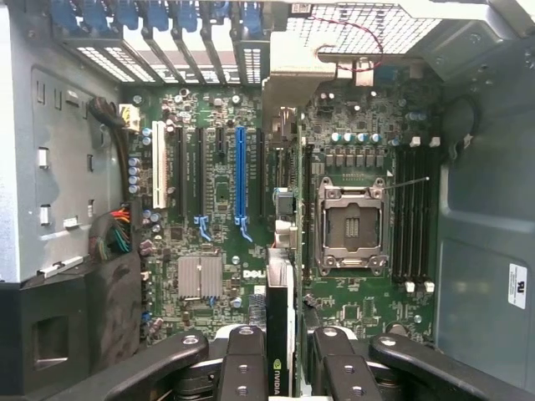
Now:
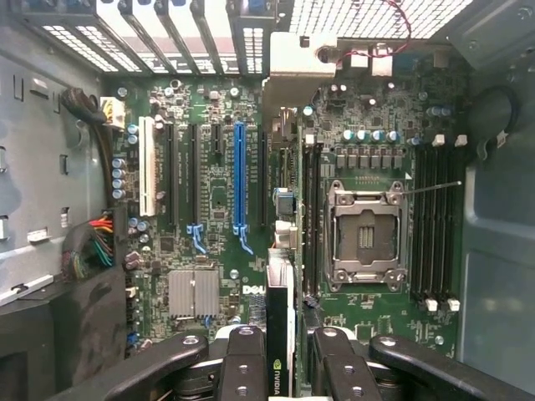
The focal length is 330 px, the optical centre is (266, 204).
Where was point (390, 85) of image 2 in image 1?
[373, 93]
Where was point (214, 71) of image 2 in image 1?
[218, 81]
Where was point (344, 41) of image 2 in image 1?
[331, 56]
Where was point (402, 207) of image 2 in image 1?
[384, 201]
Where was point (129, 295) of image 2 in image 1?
[143, 278]
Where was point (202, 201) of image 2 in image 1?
[207, 196]
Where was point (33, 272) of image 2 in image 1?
[68, 253]
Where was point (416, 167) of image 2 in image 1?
[396, 165]
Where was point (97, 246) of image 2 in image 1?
[117, 233]
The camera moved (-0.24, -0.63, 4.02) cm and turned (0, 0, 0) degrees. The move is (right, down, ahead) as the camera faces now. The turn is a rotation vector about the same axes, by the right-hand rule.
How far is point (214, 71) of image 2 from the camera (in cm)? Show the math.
In image 1: (218, 81)
Lens distortion: small
Without the rotation = (218, 81) rotated by (0, 0, 0) degrees = (218, 81)
Parallax in y = 81 - 71 = 10 px
Pixels from centre = 81 - 204 = -123 px
Depth = (focal length * move down - pixels from centre * move ahead) / parallax = (330 * (-0.63) - (-123) * 4.02) / 10 = (-207.9 - (-494.46)) / 10 = 286.56 / 10 = 28.7 cm
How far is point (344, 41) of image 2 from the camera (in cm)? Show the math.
In image 1: (331, 56)
Lens distortion: small
Without the rotation = (331, 56) rotated by (0, 0, 0) degrees = (331, 56)
Parallax in y = 56 - 41 = 15 px
Pixels from centre = 56 - 204 = -148 px
Depth = (focal length * move down - pixels from centre * move ahead) / parallax = (330 * (-0.63) - (-148) * 4.02) / 15 = (-207.9 - (-594.96)) / 15 = 387.06 / 15 = 25.8 cm
